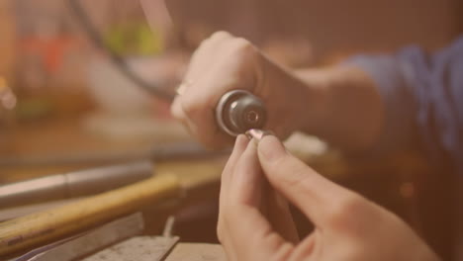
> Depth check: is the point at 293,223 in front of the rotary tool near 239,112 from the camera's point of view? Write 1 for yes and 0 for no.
1
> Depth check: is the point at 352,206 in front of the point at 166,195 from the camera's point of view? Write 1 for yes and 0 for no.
1
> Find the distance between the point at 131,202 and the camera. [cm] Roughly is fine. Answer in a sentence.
Along the camera's viewing axis, the point at 131,202 is 40 centimeters out.
